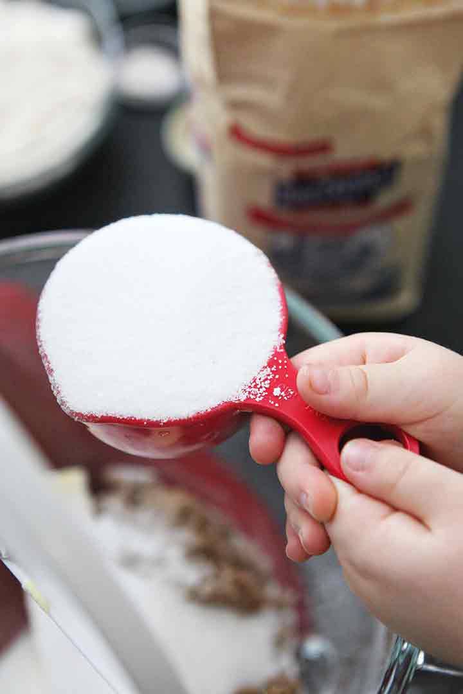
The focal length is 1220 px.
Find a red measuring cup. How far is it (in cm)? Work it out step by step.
Location: (230, 418)
Opposite edges: (78, 421), (408, 434)
Apparent size = √((408 - 78)² + (434 - 421)²) = 330 px
Physical size ≈ 12.0 cm
Depth = focal length × physical size / apparent size = 1220 × 12.0 / 330 = 44.4 cm
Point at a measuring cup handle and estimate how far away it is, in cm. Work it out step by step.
Location: (319, 423)
Opposite edges: (268, 392), (418, 452)
Apparent size = √((418 - 268)² + (452 - 392)²) = 162 px
Physical size ≈ 5.8 cm
Depth = focal length × physical size / apparent size = 1220 × 5.8 / 162 = 43.7 cm
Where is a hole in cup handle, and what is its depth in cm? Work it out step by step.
Location: (380, 435)
Opposite edges: (343, 432), (418, 441)
Apparent size = √((418 - 343)² + (441 - 432)²) = 76 px
Physical size ≈ 2.7 cm
Depth = focal length × physical size / apparent size = 1220 × 2.7 / 76 = 43.3 cm
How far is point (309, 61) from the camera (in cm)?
55.3
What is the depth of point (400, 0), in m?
0.539
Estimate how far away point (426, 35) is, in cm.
55.1
